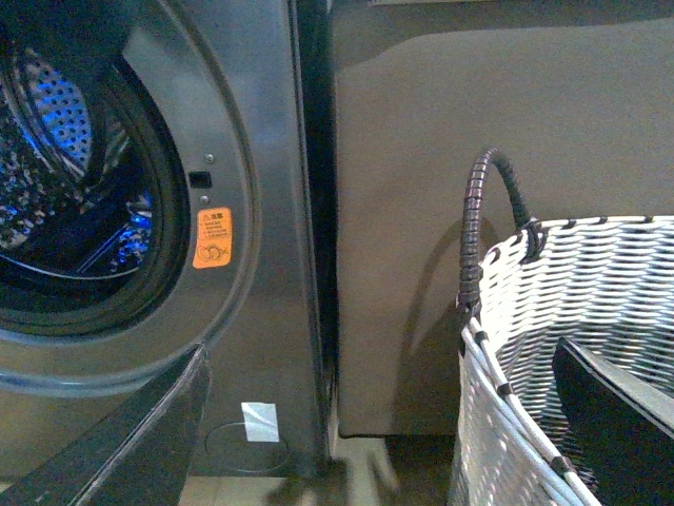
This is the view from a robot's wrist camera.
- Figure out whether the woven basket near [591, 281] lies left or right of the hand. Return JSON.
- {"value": "right"}
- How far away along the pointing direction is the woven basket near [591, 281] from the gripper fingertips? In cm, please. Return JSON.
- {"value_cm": 27}
